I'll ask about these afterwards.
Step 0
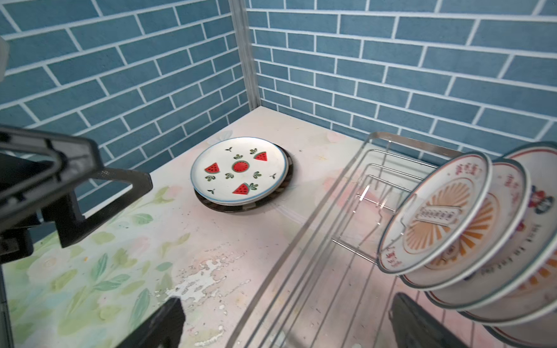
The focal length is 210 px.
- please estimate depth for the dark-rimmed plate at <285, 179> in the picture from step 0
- 46 cm
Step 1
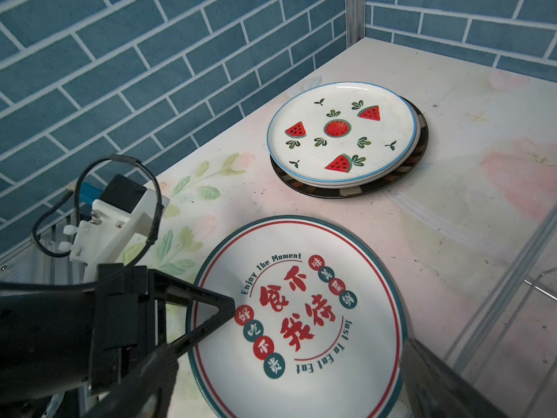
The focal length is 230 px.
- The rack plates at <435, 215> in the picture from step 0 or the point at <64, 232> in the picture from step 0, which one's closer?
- the point at <64, 232> in the picture from step 0
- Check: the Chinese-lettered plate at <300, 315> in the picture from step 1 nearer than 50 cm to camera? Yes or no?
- yes
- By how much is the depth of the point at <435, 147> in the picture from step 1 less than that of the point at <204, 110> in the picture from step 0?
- 36 cm
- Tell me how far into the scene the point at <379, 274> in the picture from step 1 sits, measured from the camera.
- 24 cm
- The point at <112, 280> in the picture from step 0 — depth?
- 36 cm
